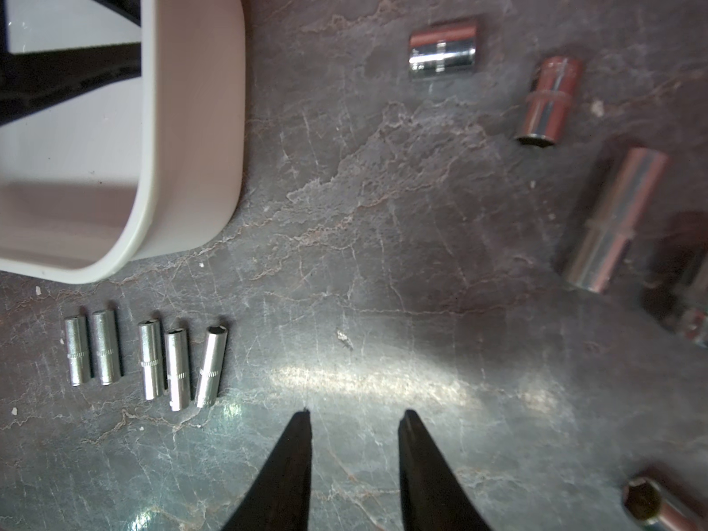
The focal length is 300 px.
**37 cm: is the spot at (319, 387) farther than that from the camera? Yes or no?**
no

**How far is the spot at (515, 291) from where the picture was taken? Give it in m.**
The camera is 0.128 m from the spot at (515, 291).

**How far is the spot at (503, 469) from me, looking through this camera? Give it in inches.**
Its depth is about 5.4 in.

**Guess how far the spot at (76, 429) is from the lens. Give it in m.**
That's 0.235 m.

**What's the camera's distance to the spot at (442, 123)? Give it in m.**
Looks like 0.130 m.

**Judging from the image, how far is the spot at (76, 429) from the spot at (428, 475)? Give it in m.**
I'd say 0.300 m.

